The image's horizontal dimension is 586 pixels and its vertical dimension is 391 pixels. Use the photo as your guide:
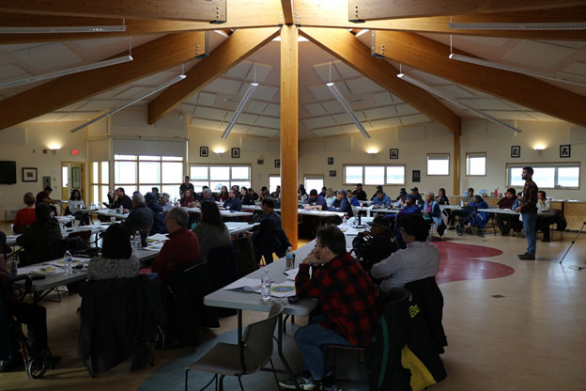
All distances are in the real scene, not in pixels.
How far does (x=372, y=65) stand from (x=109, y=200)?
7.67 meters

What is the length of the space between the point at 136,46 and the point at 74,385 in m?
7.31

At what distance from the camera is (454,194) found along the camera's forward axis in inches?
615

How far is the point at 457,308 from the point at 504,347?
1.13 metres

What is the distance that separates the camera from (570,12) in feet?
18.2

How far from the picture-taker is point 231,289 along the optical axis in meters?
3.21

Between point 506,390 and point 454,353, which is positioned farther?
point 454,353

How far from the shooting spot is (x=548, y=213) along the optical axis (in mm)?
9883

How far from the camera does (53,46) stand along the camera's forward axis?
7246mm

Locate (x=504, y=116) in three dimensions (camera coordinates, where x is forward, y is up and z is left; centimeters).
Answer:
(1335, 234, -624)

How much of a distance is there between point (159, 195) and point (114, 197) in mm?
1181

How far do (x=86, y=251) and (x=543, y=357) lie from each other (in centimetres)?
427

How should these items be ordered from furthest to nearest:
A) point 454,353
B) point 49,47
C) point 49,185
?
point 49,185
point 49,47
point 454,353

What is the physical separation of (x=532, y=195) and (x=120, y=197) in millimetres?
8433

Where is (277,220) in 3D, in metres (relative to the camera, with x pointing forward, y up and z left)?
(6.21, -0.34, 0.21)

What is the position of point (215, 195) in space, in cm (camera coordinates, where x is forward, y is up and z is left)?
(1499, -2, 256)

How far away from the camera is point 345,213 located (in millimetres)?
9289

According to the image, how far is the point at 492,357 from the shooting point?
12.1 ft

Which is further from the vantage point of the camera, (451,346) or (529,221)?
(529,221)

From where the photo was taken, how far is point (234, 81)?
475 inches

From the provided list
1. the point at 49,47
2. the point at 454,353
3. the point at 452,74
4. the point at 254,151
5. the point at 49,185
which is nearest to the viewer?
the point at 454,353

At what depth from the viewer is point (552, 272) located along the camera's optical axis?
692cm

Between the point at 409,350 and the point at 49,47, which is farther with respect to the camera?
the point at 49,47
